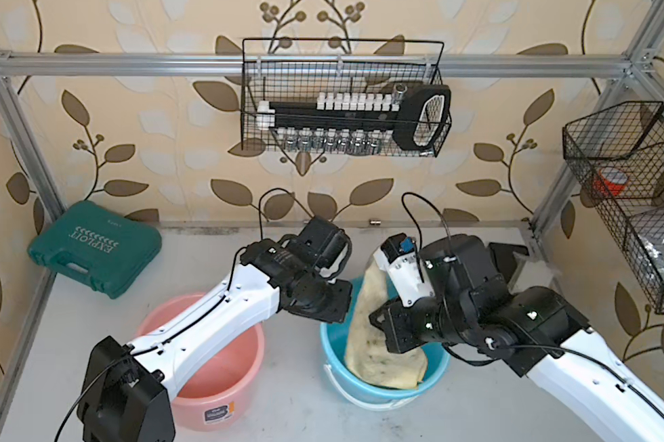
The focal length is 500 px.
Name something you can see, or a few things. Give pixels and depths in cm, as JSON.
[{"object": "green plastic tool case", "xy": [108, 248], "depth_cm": 110.9}]
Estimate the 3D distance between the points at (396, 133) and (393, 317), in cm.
38.8
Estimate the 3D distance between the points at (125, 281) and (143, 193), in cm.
23.2
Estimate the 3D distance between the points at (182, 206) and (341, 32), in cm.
54.1
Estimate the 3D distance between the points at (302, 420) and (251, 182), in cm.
55.7
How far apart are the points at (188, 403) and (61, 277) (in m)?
0.517
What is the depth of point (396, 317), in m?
0.636
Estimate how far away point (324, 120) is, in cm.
85.1
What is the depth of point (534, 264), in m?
1.055
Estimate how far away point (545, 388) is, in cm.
48.9
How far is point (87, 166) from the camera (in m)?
1.127
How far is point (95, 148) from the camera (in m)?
1.102
